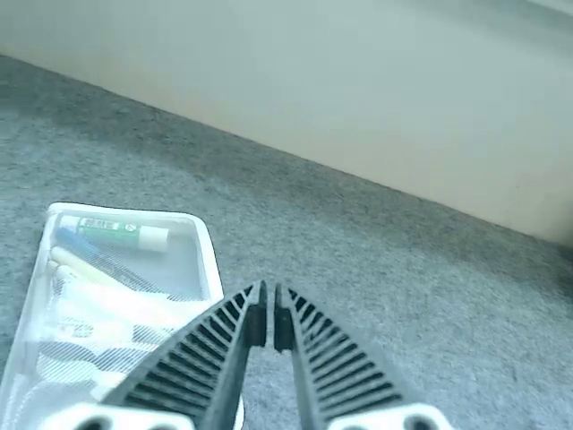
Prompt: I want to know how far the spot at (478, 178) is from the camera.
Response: about 49.5 centimeters

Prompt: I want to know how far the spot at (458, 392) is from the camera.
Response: about 31.1 centimeters

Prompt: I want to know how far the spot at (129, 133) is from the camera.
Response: about 45.2 centimeters

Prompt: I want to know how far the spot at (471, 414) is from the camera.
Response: about 30.0 centimeters

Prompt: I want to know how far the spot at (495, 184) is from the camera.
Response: about 49.6 centimeters

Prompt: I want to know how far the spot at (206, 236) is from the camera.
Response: about 35.9 centimeters

